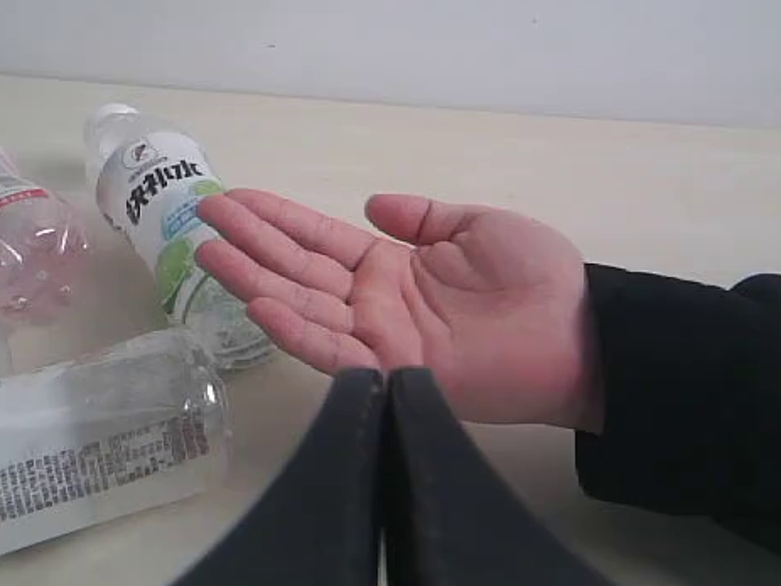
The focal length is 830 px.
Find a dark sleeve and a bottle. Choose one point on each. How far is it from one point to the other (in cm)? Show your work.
Dark sleeve: pixel (763, 402), depth ≈ 25.8 cm
Bottle: pixel (9, 237), depth ≈ 38.7 cm
Offset in the image plane ≈ 29.3 cm
Depth offset = 38.7 − 25.8 = 12.9 cm
Straight-line distance = √(offset in the image plane² + depth offset²) = √(29.3² + 12.9²) = 32.0 cm
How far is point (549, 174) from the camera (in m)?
0.592
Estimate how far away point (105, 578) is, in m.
0.311
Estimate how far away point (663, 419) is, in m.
0.267
